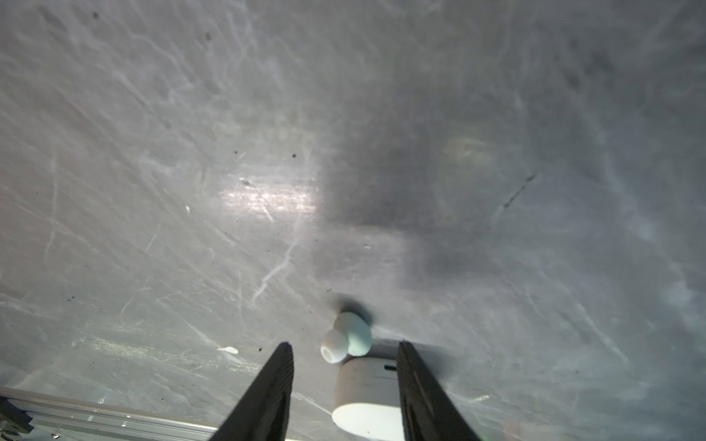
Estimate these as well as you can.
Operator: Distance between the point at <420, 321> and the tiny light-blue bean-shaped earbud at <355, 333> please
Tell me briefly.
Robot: It's about 0.032 m.
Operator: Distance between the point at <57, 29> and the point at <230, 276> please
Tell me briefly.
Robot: It's about 0.097 m.
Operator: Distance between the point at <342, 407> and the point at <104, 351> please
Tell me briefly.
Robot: It's about 0.176 m.
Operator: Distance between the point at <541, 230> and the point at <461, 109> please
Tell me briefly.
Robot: It's about 0.053 m.
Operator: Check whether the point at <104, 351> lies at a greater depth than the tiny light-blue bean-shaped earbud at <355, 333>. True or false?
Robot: True
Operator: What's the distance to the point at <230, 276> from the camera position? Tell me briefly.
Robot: I'd estimate 0.119 m.
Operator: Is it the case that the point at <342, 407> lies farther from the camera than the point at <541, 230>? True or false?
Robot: True
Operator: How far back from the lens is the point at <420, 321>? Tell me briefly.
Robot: Approximately 0.120 m.
